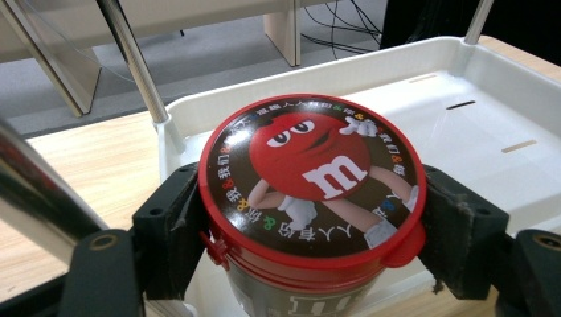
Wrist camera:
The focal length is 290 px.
Prompt: The point at (298, 65) vs the point at (140, 147): how much deeper into the scene is the first? A rough figure will do.
Response: roughly 1331 mm

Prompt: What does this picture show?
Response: It shows a round M&M's tub with a red-rimmed lid between two black gripper fingers, with a white tray with metal posts behind it.

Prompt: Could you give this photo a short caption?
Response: A robot gripper closes around a tub with a smiling red candy character on its lid.

Prompt: Which has the larger distance to the camera, the point at (199, 40) or the dark candy tub at (311, 173)?
Response: the point at (199, 40)

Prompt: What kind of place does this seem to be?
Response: It looks like an indoor room with light wood-look surfaces, a grey floor and some loose cables in the background.

Prompt: From the camera, how far is the point at (335, 37)? A rough figure will do.
Response: roughly 1785 mm

